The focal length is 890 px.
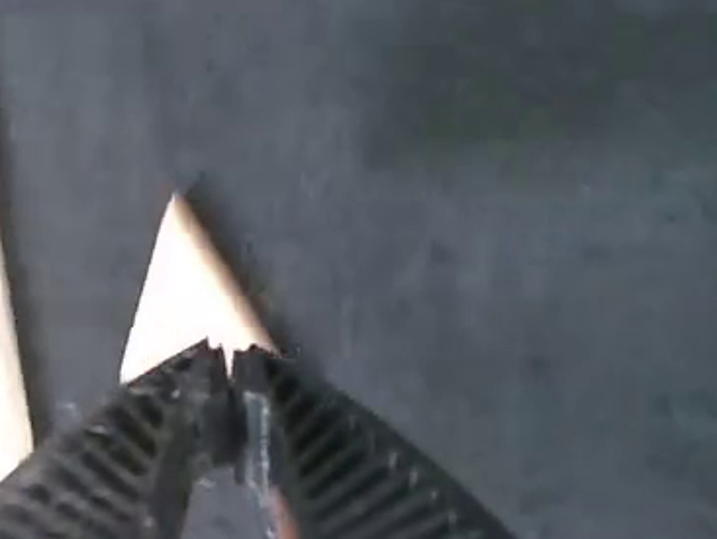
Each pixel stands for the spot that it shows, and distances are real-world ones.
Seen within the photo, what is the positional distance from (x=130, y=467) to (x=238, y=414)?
0.077 feet

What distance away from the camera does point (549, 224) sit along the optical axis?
158 millimetres

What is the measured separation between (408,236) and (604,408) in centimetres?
5.4

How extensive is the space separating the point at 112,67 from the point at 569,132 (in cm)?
7.5

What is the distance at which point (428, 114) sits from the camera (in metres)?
0.15

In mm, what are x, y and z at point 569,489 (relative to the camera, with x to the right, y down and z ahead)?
(43, 45, 187)

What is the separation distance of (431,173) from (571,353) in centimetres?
4.6

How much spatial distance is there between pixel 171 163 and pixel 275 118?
0.064 ft

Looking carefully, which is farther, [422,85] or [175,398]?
[422,85]

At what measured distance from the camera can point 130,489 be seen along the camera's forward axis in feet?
0.32

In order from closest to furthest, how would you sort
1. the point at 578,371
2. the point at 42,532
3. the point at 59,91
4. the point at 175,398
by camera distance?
the point at 42,532
the point at 175,398
the point at 59,91
the point at 578,371

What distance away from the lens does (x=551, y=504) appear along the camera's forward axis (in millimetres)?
189

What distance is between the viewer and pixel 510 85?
5.71 inches

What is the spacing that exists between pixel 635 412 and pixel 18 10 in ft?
0.44

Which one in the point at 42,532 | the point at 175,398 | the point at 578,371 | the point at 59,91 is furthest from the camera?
the point at 578,371

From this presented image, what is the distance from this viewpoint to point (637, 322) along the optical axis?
0.17 meters

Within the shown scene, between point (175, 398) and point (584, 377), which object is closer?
point (175, 398)

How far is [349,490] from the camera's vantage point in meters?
0.10

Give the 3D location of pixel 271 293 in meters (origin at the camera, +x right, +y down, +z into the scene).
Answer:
(-0.016, 0.004, 0.162)

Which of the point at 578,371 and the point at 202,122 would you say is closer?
the point at 202,122

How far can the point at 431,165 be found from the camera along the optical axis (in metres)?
0.15

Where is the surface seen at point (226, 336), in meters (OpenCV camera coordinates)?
(-0.024, 0.012, 0.162)

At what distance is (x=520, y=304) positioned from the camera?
0.542 ft
